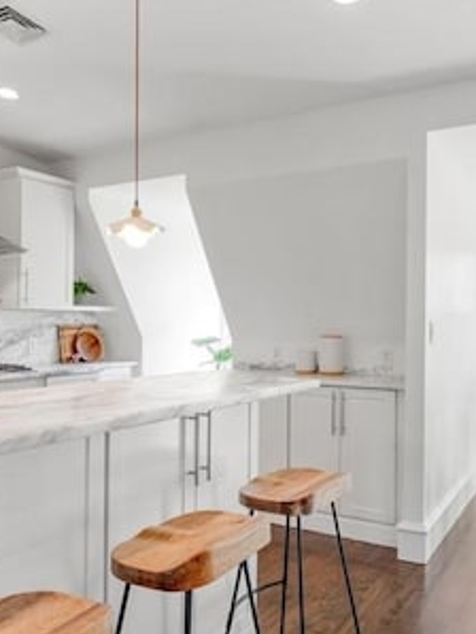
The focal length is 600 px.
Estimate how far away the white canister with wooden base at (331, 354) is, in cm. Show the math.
Edge pixels: (331, 333), (331, 375)
Real size: about 26.0 cm
Size in pixels = 375 - 333 = 42 px
Depth = focal length * real size / size in pixels = 600 * 26.0 / 42 = 371.4 cm
